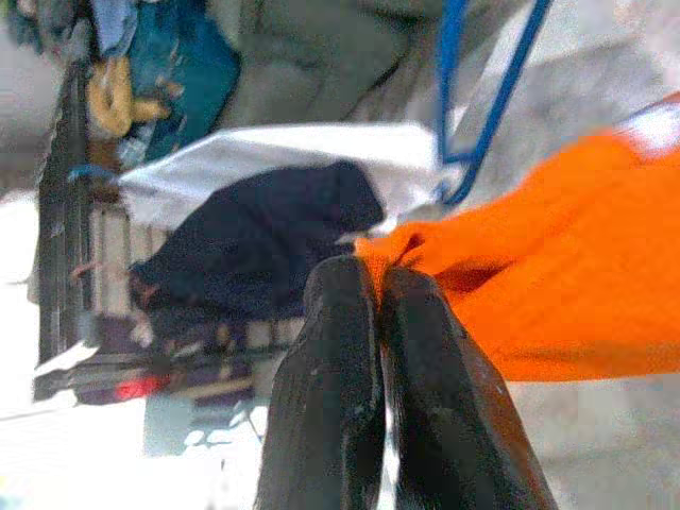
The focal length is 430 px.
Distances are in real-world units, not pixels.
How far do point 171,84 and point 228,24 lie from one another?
26.2cm

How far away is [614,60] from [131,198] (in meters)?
0.891

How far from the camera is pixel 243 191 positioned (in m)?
0.635

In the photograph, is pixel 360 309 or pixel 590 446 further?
pixel 590 446

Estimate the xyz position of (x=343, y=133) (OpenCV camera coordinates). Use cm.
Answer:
(0.3, -20.0, 70.4)

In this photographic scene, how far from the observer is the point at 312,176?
0.664 m

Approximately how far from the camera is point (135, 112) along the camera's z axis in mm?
1180

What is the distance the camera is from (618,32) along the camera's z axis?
29.93 inches

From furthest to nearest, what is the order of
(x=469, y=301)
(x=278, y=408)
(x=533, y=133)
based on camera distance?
(x=533, y=133) > (x=469, y=301) > (x=278, y=408)

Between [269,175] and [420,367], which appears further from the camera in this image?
[269,175]

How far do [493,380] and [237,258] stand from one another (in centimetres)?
63.2

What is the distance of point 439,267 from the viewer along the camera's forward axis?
0.105 metres

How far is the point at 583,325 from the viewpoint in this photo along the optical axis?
4.29 inches

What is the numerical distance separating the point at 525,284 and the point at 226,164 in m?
0.631

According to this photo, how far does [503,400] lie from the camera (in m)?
0.063

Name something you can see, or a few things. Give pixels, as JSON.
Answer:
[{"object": "orange cloth", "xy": [564, 286]}]

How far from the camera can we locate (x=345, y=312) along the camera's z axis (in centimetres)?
7.1

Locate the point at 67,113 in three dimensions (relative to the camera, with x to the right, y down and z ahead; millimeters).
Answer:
(-559, -288, 863)
